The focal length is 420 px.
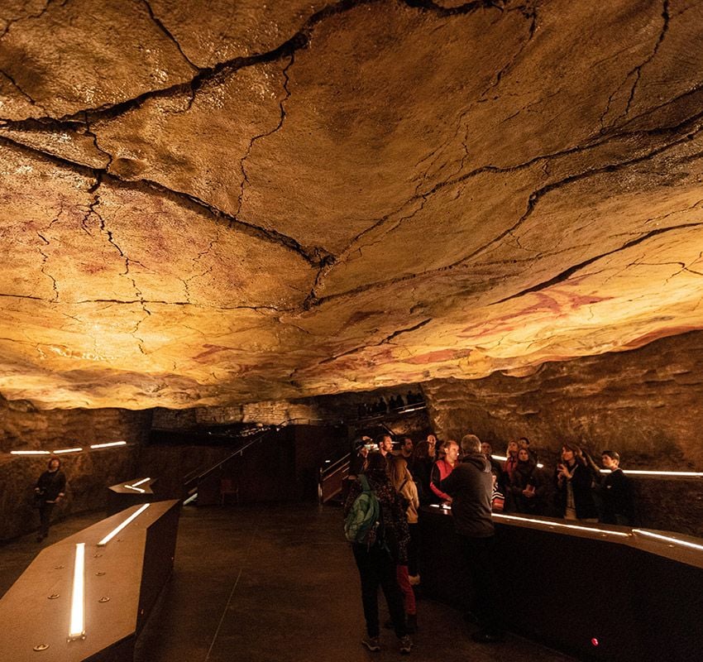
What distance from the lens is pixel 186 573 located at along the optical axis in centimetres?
466

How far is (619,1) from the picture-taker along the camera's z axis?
1.18m

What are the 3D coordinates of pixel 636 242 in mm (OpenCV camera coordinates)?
(1831, -571, 2674)

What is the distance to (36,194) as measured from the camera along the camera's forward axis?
6.13ft

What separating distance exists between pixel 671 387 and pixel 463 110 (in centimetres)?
480

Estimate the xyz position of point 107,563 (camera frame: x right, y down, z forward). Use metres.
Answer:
(-1.49, 1.42, 2.54)

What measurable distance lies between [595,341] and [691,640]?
11.0 feet

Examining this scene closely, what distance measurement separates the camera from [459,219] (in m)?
2.28

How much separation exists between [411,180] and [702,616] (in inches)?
96.4

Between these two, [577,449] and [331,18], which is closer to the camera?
[331,18]

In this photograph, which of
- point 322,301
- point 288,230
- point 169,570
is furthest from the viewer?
point 169,570

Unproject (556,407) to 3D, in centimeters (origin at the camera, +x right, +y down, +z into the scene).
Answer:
(291, 109, 591)

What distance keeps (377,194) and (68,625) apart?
88.5 inches

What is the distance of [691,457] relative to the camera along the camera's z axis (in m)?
4.59

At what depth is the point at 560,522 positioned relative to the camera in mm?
3105

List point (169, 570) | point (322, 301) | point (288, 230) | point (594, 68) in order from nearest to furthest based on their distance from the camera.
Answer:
point (594, 68) < point (288, 230) < point (322, 301) < point (169, 570)

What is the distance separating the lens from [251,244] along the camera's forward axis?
7.73ft

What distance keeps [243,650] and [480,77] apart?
12.2 feet

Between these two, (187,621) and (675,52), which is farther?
(187,621)

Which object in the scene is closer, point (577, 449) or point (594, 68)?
point (594, 68)

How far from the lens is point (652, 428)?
4.93 metres

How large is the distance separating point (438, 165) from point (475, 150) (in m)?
0.16

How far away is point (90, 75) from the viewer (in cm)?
131
